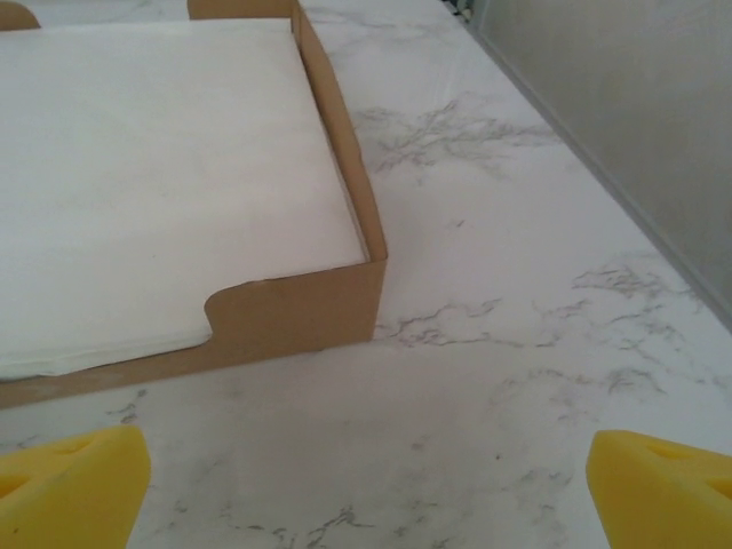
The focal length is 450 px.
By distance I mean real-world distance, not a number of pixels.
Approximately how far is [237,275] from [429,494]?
4.23 inches

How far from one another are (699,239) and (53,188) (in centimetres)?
32.4

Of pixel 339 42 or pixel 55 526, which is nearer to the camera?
pixel 55 526

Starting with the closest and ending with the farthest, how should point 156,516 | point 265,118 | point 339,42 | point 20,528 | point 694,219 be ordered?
point 20,528 → point 156,516 → point 265,118 → point 694,219 → point 339,42

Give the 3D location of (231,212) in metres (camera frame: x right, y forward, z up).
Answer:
(-0.055, 0.185, 0.027)

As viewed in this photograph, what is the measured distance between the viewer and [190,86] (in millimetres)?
231

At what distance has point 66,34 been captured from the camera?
0.807 ft

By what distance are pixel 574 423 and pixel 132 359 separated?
0.173m

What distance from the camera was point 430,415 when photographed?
182 millimetres

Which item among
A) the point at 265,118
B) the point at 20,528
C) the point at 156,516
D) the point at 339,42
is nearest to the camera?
the point at 20,528

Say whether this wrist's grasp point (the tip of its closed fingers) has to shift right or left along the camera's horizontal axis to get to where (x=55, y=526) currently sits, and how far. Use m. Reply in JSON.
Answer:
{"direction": "left", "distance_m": 0.048}

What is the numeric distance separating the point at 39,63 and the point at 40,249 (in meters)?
0.127

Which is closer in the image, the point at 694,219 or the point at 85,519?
the point at 85,519

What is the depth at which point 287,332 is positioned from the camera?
17.4cm

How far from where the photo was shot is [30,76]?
22.1 centimetres

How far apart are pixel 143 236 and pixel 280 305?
6.4 cm

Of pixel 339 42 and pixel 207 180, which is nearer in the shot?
pixel 207 180

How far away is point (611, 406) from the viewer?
0.622ft

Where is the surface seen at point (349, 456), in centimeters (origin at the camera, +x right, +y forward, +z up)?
(-0.6, 17.0, -6.8)

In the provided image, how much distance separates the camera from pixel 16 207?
17.3 cm

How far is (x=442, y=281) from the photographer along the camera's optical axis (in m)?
0.222

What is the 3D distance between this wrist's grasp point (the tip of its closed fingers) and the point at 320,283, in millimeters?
70

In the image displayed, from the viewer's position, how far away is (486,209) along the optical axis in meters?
0.253

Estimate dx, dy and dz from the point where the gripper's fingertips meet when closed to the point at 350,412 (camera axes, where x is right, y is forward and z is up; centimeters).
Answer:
(-0.7, 8.7, -1.8)

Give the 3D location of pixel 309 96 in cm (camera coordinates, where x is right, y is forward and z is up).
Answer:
(-3.0, 23.8, 9.6)

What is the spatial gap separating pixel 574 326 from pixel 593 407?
4.0cm

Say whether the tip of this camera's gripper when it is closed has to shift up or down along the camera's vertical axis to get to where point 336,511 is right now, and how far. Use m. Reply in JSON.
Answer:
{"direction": "down", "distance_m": 0.047}
